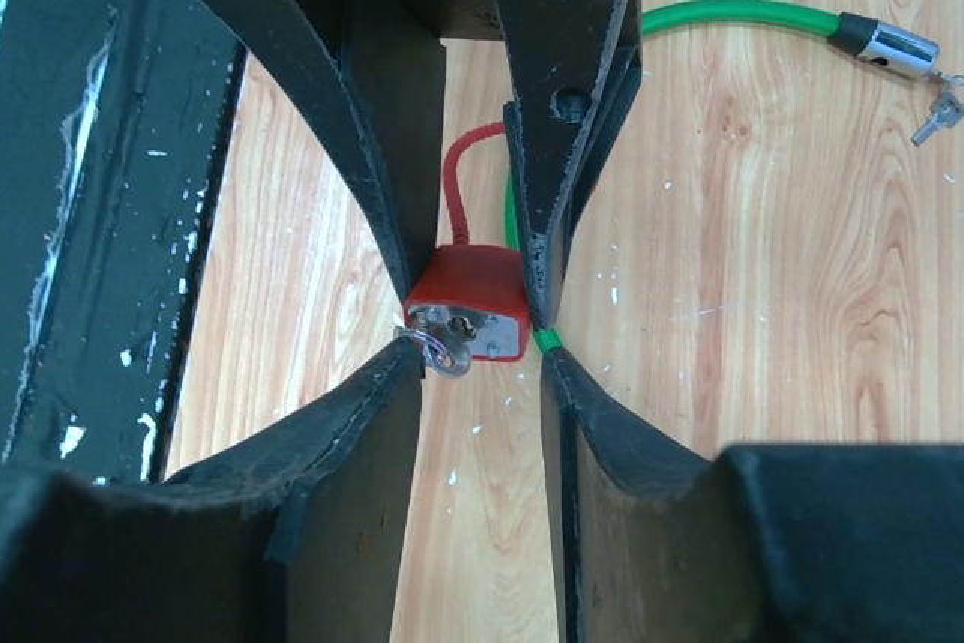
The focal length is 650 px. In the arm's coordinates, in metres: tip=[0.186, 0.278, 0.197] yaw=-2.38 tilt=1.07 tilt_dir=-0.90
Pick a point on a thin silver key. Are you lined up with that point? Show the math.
Thin silver key: at (946, 108)
Where the gripper would land, going straight down: (468, 362)
Gap right in the image ≈ 0.302 m
Gap up in the image ≈ 0.162 m
Image right, in the arm's axes = (cos(yaw), sin(yaw)) = (cos(-2.38), sin(-2.38)) = (-0.724, -0.690)
Image up, in the arm's axes = (-sin(yaw), cos(yaw)) = (0.690, -0.724)
Move = gap right × image right + gap up × image up = 0.302 × (-0.724, -0.690) + 0.162 × (0.690, -0.724) = (-0.107, -0.326) m
Goal = tip + move = (0.186, 0.278) + (-0.107, -0.326) = (0.079, -0.048) m
Distance to move = √((-0.107)² + (-0.326)²) = 0.343 m
Lined up (within 0.02 m)? 0.343 ≥ 0.02, so no
